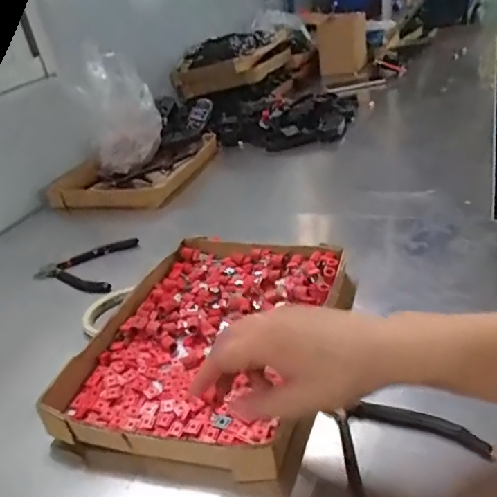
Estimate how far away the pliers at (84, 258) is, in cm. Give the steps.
Edge pixels: (34, 278), (139, 240)
Physical span across the line of sight ≈ 16.3 cm
Apparent span = sqrt((139 - 34)^2 + (278 - 240)^2) = 112 px
Focal length ≈ 520 px
Distance from the camera = focal length * physical span / apparent span = 520 * 16.3 / 112 = 75.7 cm
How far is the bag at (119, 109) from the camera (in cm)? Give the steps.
Edge pixels: (88, 45), (126, 173)
Physical span across the line of sight ≈ 26.6 cm
Apparent span = sqrt((126 - 88)^2 + (173 - 45)^2) = 134 px
Distance from the camera = focal length * physical span / apparent span = 520 * 26.6 / 134 = 103.2 cm
